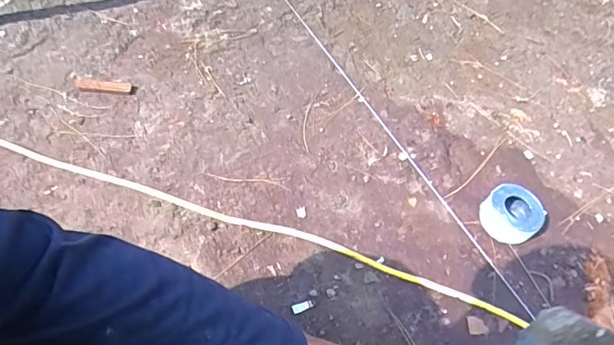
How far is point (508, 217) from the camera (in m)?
0.721
